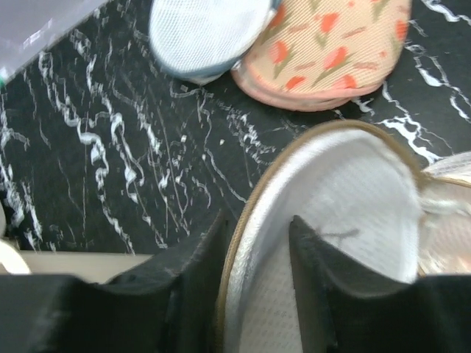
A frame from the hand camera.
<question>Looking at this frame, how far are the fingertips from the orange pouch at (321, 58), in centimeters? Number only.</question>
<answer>22.3</answer>
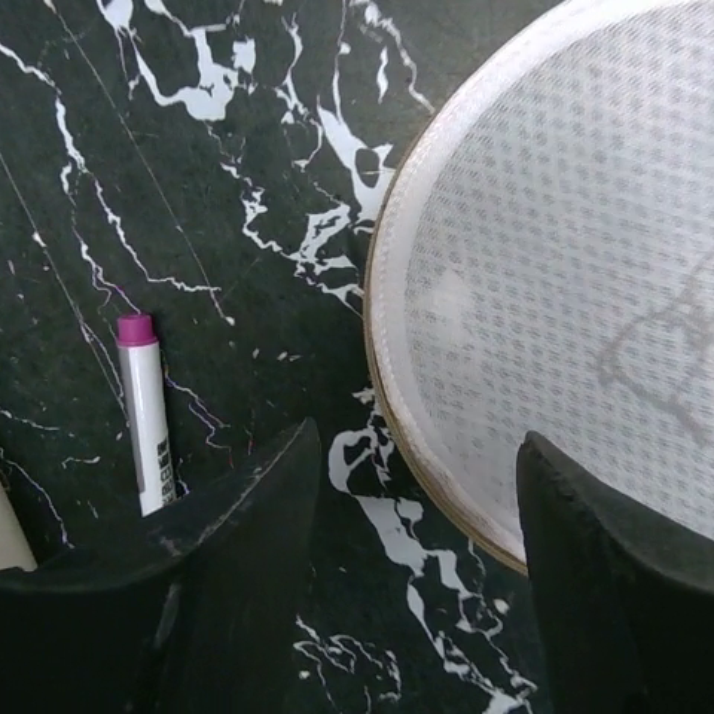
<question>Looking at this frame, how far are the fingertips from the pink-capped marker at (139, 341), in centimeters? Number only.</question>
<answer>8.5</answer>
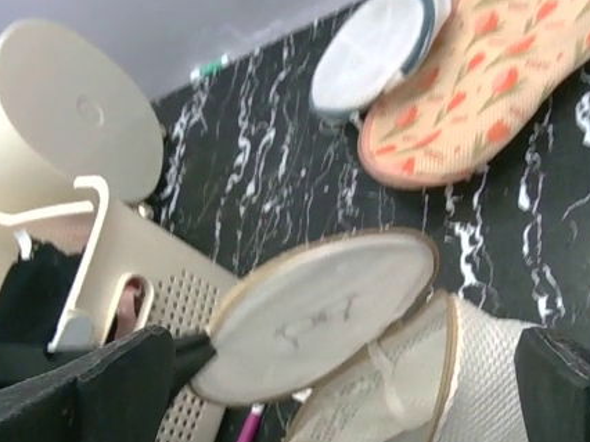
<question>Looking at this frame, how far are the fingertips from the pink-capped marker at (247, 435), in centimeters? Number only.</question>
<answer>42.6</answer>
